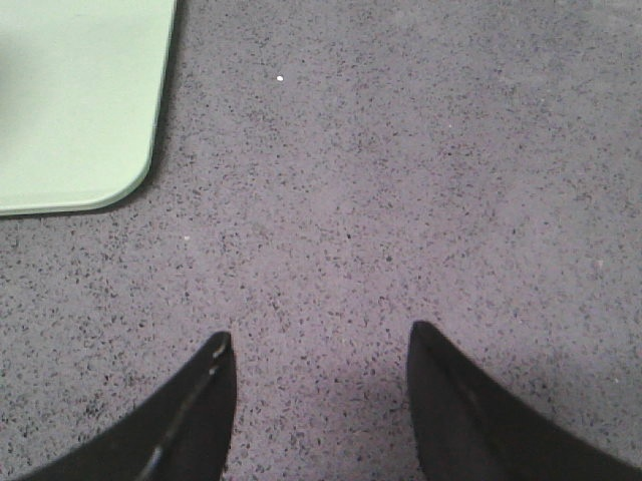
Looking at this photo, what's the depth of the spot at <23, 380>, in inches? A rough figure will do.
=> 10 inches
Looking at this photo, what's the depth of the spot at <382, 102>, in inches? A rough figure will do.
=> 14 inches
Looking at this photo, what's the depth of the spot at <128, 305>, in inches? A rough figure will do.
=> 11 inches
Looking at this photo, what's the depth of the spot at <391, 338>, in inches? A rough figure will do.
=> 10 inches
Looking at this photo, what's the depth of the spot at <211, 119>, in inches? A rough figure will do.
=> 13 inches
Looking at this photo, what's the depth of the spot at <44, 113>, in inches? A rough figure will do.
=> 14 inches
